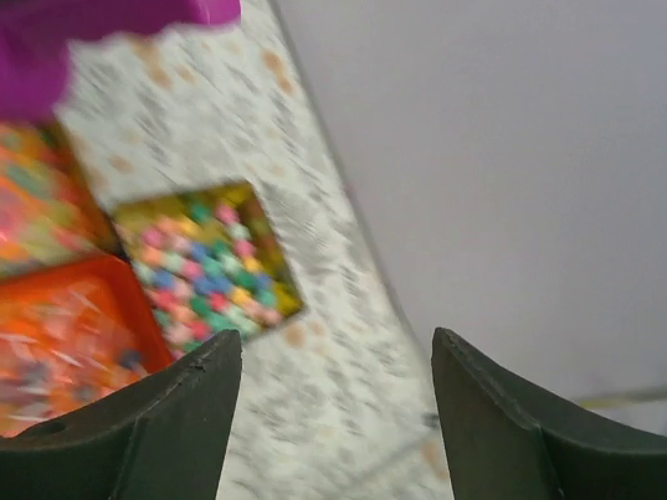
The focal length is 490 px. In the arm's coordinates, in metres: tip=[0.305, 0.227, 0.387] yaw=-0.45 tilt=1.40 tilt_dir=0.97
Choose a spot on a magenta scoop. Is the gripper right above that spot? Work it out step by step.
Magenta scoop: pixel (8, 70)
Going straight down, the gripper lands at: (59, 454)
Error right in the image ≈ -0.108 m
Error up in the image ≈ 0.123 m
Image right, in the arm's axes = (cos(yaw), sin(yaw)) = (cos(-0.45), sin(-0.45)) = (0.900, -0.435)
Image up, in the arm's axes = (-sin(yaw), cos(yaw)) = (0.435, 0.900)
Move = error right × image right + error up × image up = -0.108 × (0.900, -0.435) + 0.123 × (0.435, 0.900) = (-0.044, 0.158) m
Goal = tip + move = (0.305, 0.227) + (-0.044, 0.158) = (0.261, 0.385) m
Distance to move = √((-0.044)² + 0.158²) = 0.164 m
Lined up (within 0.02 m)? 0.164 ≥ 0.02, so no
